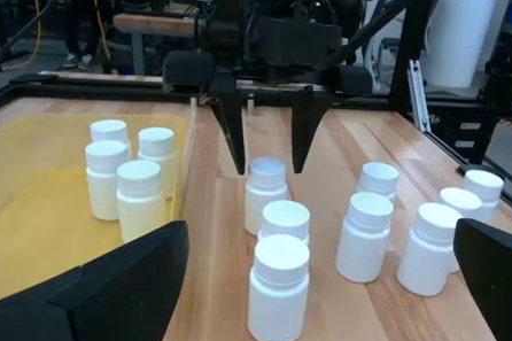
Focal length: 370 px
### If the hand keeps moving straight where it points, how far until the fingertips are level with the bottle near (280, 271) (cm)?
9.6 cm.

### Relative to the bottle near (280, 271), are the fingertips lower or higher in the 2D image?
Higher.

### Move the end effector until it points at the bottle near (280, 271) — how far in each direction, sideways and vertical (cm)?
1.7 cm left, 7.9 cm down.

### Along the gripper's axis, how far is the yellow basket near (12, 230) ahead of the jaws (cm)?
20.3 cm.

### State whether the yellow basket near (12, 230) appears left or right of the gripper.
Left.

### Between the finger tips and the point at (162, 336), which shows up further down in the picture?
The point at (162, 336).

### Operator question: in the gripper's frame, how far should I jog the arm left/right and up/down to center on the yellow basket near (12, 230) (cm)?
26.9 cm left, 11.0 cm down.

